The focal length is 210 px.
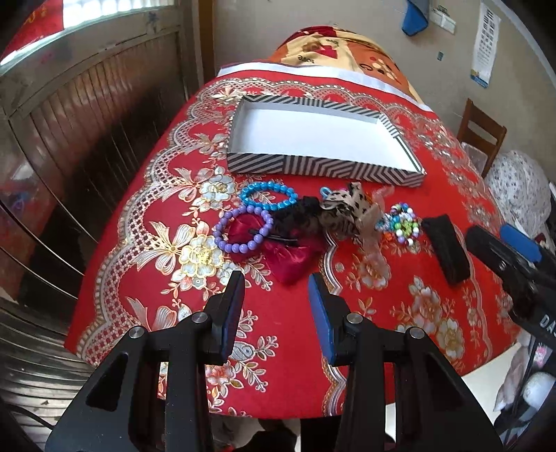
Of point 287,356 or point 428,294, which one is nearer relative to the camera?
point 287,356

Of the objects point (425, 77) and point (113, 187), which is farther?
point (425, 77)

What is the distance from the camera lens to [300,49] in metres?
0.527

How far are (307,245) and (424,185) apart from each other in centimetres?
29.0

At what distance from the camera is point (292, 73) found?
0.493 meters

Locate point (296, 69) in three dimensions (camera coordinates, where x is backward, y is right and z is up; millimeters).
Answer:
(-498, 62, 459)

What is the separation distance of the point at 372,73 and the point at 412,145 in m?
0.312

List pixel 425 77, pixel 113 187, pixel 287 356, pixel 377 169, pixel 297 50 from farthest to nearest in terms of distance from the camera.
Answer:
pixel 425 77
pixel 297 50
pixel 113 187
pixel 377 169
pixel 287 356

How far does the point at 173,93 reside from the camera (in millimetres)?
563

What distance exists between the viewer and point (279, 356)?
176 mm

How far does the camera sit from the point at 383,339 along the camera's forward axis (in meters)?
0.069

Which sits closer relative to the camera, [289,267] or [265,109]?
[289,267]

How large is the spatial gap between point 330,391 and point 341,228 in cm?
16.6

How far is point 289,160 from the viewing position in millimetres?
282

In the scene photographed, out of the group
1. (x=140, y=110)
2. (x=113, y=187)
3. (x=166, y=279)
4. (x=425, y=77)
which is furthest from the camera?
(x=425, y=77)

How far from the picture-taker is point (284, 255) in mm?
222

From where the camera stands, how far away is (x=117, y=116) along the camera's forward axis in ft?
1.096

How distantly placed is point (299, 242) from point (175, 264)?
141 mm

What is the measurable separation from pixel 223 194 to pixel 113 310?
0.208m

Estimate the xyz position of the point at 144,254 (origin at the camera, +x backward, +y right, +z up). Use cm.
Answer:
(-22.5, -16.0, -3.3)

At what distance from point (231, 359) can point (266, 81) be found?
0.601 m

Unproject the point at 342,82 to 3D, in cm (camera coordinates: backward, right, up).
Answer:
(-48.5, 19.2, 41.2)

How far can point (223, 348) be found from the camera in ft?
0.220
